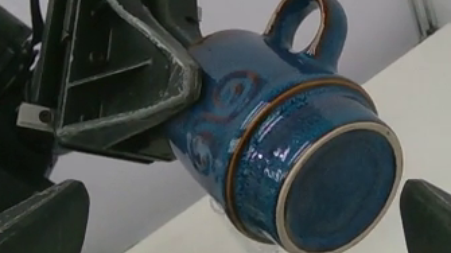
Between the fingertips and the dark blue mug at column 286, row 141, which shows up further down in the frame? The fingertips are further down in the frame.
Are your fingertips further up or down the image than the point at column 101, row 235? In the image, the fingertips appear further up.
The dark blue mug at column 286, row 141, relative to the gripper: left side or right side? Pretty sure it's right.
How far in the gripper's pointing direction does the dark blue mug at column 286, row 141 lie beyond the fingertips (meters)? Something like 0.014 m.
